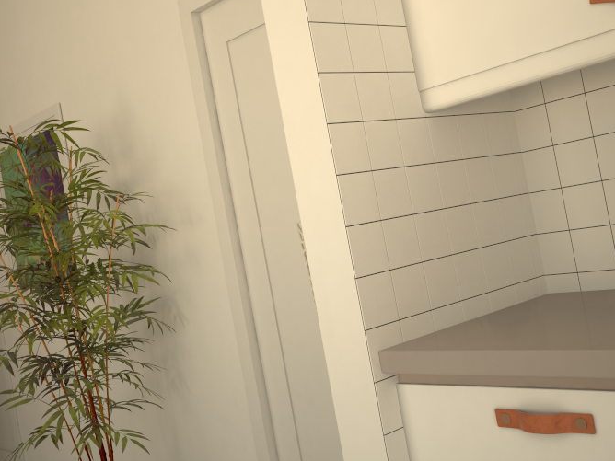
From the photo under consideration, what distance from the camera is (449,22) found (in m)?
1.61

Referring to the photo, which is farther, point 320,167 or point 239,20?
point 239,20

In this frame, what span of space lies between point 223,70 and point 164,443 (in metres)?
1.51

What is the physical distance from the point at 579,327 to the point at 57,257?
1826 mm

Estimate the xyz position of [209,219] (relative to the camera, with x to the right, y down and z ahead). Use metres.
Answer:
(-0.34, -0.04, 2.83)

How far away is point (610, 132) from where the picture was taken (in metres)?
1.76

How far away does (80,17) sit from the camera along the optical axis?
330 cm

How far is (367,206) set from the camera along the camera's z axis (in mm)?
1545

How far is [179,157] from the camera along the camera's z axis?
2.92m

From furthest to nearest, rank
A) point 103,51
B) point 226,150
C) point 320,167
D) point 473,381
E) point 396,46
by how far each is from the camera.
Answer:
1. point 103,51
2. point 226,150
3. point 396,46
4. point 320,167
5. point 473,381

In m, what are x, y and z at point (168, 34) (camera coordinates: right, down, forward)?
(-0.49, -0.70, 2.87)

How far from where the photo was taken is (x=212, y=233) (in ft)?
9.29

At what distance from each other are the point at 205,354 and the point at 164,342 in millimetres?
270

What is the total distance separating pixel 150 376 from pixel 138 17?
4.62 feet

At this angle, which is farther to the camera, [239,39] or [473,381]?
[239,39]

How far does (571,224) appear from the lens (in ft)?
6.07

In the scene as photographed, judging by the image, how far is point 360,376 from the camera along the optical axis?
5.01 ft

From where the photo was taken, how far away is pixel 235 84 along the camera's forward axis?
2.69 meters

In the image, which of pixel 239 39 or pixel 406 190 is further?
pixel 239 39

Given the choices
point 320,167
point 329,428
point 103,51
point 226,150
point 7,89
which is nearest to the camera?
point 320,167

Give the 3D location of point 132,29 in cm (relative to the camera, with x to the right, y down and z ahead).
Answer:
(-66, -76, 303)

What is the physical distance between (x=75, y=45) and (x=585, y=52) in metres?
2.47

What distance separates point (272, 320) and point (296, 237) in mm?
314
